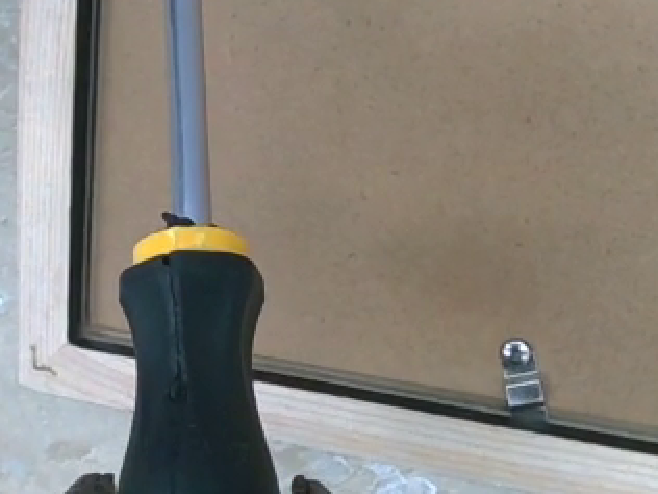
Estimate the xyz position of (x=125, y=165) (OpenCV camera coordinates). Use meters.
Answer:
(-0.051, -0.020, 0.224)

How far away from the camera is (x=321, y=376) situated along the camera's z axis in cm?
22.1

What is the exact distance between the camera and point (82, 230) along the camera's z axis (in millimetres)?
224

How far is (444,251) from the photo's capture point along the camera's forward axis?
0.685ft

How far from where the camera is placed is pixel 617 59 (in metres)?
0.195

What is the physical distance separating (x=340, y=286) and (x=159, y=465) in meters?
0.109

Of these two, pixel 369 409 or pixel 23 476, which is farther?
pixel 23 476

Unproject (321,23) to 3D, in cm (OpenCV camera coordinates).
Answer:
(-0.3, -4.8, 20.6)

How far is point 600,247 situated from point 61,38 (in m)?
0.130

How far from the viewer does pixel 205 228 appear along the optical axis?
0.403ft

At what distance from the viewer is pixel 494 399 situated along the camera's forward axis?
0.697 ft

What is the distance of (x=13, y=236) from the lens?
0.242 meters

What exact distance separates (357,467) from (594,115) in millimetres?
103

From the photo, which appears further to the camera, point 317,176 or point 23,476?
point 23,476

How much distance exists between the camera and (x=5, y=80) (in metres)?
0.234

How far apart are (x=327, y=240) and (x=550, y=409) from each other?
64 millimetres

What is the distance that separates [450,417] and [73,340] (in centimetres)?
9.6

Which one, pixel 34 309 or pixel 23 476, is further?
pixel 23 476

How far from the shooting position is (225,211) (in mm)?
218

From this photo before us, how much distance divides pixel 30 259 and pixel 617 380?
14.2cm

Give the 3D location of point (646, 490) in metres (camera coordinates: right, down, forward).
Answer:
(0.069, 0.054, 0.203)

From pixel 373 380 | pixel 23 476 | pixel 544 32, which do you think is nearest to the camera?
pixel 544 32

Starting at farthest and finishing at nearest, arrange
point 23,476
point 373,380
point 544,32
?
point 23,476
point 373,380
point 544,32
